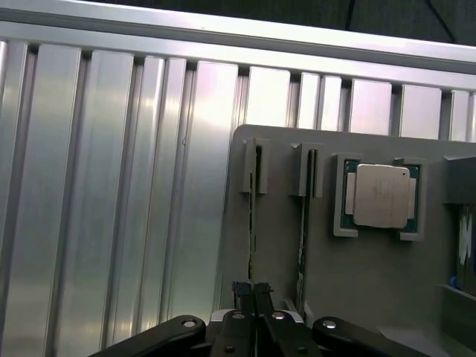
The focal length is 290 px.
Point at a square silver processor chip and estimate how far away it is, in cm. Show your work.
Location: (382, 185)
Edge pixels: (379, 227), (383, 165)
Size in the image = √((383 - 379)² + (227 - 165)²) = 62 px
Actual size ≈ 4.3 cm
Distance = focal length × actual size / size in the image = 290 × 4.3 / 62 = 20.1 cm
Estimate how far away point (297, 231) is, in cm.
21.1
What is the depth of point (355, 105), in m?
0.22
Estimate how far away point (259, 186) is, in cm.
19.4
